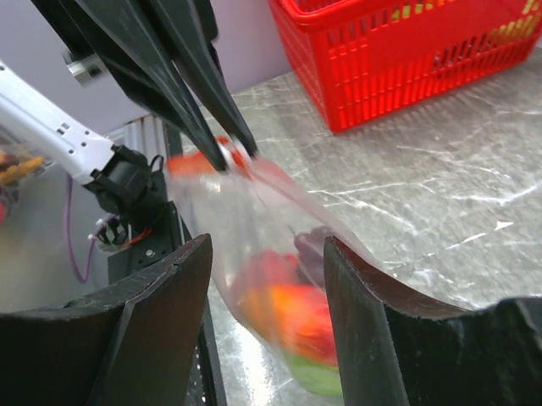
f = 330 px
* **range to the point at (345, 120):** 57.3 centimetres.
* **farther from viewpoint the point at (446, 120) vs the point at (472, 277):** The point at (446, 120).
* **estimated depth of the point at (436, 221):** 46.7 centimetres.
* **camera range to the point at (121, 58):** 15.1 centimetres.
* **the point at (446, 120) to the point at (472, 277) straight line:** 28.2 centimetres.
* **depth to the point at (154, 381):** 8.3 centimetres.
